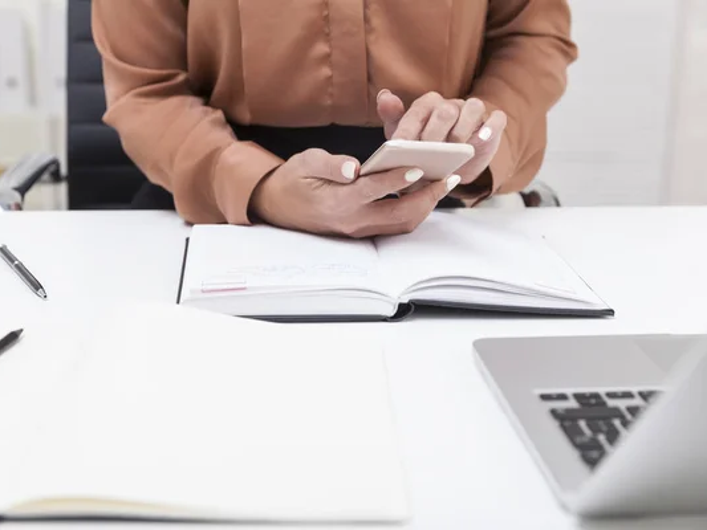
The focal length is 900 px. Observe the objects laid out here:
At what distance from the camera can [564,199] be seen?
2.47 meters

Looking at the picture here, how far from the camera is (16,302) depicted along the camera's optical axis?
0.79m

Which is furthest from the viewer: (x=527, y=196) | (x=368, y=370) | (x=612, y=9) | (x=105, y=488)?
(x=612, y=9)

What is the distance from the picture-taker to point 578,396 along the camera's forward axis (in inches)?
22.5

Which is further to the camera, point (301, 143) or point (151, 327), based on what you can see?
point (301, 143)

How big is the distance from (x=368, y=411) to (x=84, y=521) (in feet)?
0.61

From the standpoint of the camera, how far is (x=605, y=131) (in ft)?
7.91

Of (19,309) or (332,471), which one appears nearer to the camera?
(332,471)

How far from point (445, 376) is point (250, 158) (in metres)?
0.45

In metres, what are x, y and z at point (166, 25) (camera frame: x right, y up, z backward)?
(-0.24, 0.30, -1.14)

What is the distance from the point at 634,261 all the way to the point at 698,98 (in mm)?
1650

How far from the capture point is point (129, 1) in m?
1.11

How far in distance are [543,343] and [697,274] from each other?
11.6 inches

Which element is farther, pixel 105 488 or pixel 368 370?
pixel 368 370

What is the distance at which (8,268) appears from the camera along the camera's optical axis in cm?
88

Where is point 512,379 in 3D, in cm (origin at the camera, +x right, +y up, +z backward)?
(11, -8, -63)

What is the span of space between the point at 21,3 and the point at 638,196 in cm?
181

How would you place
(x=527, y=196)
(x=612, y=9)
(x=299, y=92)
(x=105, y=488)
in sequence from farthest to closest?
(x=612, y=9)
(x=527, y=196)
(x=299, y=92)
(x=105, y=488)

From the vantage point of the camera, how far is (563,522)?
1.60ft

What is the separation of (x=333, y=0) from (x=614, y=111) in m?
1.49

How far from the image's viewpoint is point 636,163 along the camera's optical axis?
2432mm

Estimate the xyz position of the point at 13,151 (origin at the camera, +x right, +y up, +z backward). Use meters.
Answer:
(-1.02, 0.34, -2.68)

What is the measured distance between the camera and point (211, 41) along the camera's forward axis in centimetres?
113
